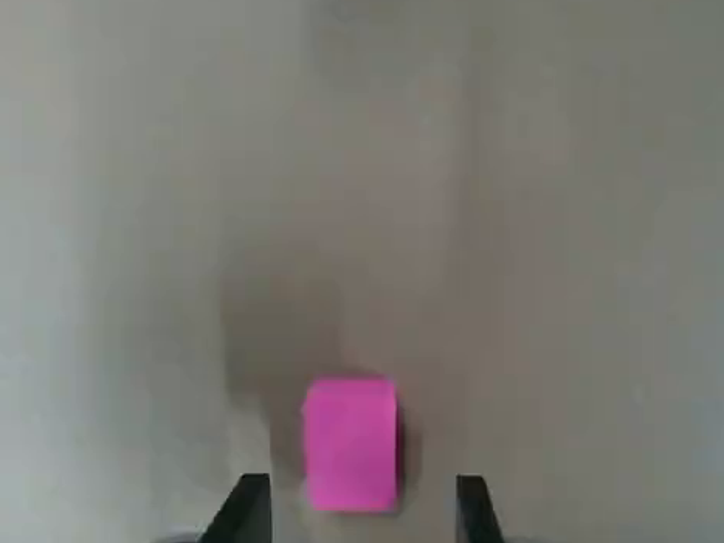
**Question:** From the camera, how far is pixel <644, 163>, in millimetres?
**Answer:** 153 mm

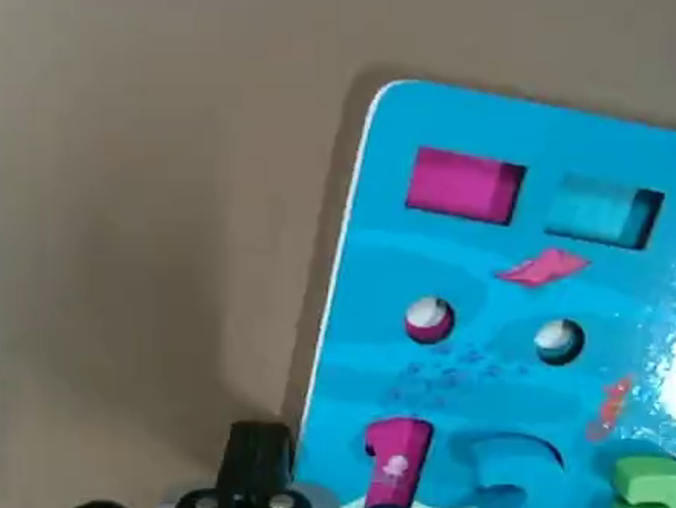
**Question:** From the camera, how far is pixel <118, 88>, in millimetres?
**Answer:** 135 mm

